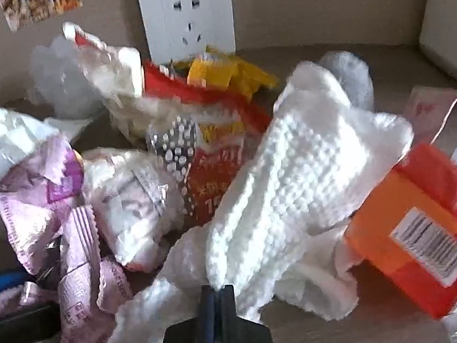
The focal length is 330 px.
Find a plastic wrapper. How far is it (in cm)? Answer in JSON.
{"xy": [136, 200], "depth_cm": 13.4}
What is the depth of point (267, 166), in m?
0.121
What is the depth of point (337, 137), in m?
0.119
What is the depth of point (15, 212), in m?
0.119
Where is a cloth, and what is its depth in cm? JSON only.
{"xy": [273, 234], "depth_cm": 12.3}
